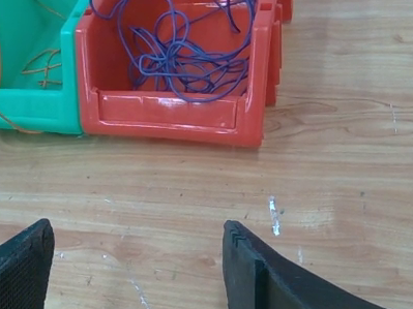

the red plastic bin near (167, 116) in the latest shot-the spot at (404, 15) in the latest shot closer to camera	The red plastic bin near (167, 116) in the latest shot
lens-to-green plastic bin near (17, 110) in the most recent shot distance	12.0 inches
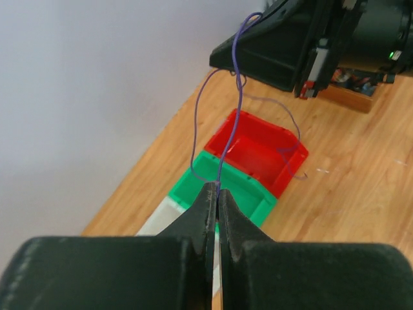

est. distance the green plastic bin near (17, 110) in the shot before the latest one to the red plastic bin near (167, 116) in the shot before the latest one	4.5 inches
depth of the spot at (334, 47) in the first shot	13.4 inches
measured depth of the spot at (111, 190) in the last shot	27.9 inches
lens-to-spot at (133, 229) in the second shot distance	25.4 inches
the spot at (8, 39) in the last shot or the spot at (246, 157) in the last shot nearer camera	The spot at (8, 39) in the last shot
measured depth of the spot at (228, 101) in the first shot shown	10.4 inches
